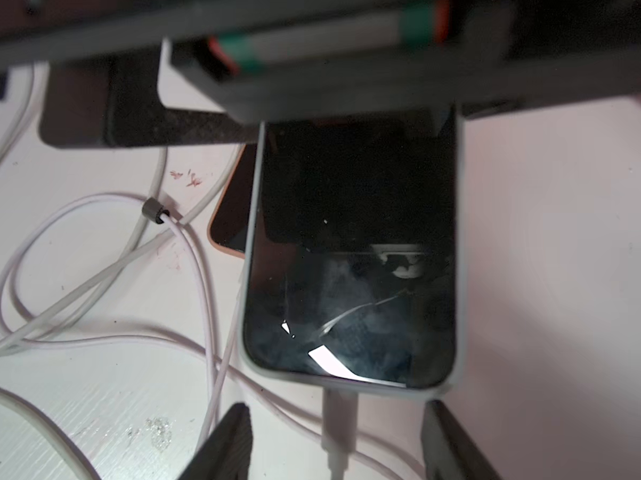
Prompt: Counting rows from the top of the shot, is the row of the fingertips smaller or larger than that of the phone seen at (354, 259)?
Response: Larger.

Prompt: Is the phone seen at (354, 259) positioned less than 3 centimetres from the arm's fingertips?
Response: No.

